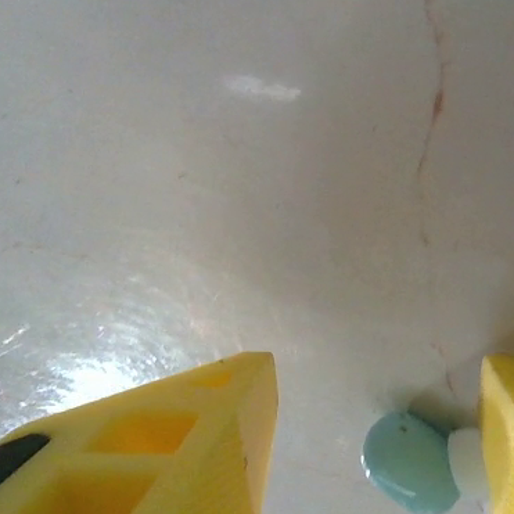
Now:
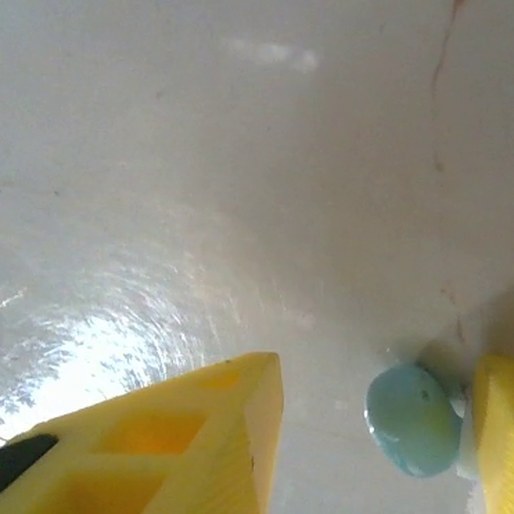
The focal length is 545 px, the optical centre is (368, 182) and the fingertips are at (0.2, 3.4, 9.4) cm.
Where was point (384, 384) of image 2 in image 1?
[381, 430]
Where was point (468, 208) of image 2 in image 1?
[453, 271]
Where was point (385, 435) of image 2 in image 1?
[382, 477]
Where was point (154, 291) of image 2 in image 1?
[168, 341]
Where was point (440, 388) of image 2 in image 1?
[434, 431]
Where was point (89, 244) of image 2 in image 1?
[109, 299]
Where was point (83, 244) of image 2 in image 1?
[104, 299]
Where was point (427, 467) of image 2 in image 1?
[424, 502]
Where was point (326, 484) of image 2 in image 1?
out of view
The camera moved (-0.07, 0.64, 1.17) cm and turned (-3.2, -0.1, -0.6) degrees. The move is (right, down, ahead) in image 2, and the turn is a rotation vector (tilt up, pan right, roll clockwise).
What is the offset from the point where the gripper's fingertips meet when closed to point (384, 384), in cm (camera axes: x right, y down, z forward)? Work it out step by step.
Match in image 1: (381, 430)
Lens distortion: small
Corrected for the turn = (381, 430) rotated by (3.2, 0.1, 0.6) degrees = (379, 394)
Disparity in y = 394 - 384 = 10 px
Pixels from centre = 394 - 182 = 212 px
Depth = (focal length * move down - pixels from centre * move ahead) / disparity = (545 * 0.64 - 212 * 1.17) / 10 = (348.8 - 248.04) / 10 = 100.76 / 10 = 10.1 cm
Right of the camera = (x - centre x) * depth / focal length = (384 - 368) * 10.1 / 545 = 0.3 cm
Down from the camera = (y - centre y) * depth / focal length = (384 - 182) * 10.1 / 545 = 3.7 cm
Offset = (right, down, depth) - fingertips = (0.3, 3.7, 10.1) - (0.2, 3.4, 9.4) = (0.1, 0.3, 0.7) cm
If I closed now, would that point be between the fingertips? yes
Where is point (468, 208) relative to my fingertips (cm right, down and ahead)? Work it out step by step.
Match in image 1: (453, 271)
Lens distortion: small
Corrected for the turn = (453, 271) rotated by (3.2, 0.1, 0.6) degrees = (453, 241)
Disparity in y = 241 - 208 = 33 px
Pixels from centre = 241 - 182 = 59 px
Depth = (focal length * move down - pixels from centre * move ahead) / disparity = (545 * 0.64 - 59 * 1.17) / 33 = (348.8 - 69.03) / 33 = 279.77 / 33 = 8.5 cm
Right of the camera = (x - centre x) * depth / focal length = (468 - 368) * 8.5 / 545 = 1.6 cm
Down from the camera = (y - centre y) * depth / focal length = (208 - 182) * 8.5 / 545 = 0.4 cm
Offset = (right, down, depth) - fingertips = (1.6, 0.4, 8.5) - (0.2, 3.4, 9.4) = (1.4, -3.0, -0.9) cm
If I closed now, would that point be between the fingertips? no
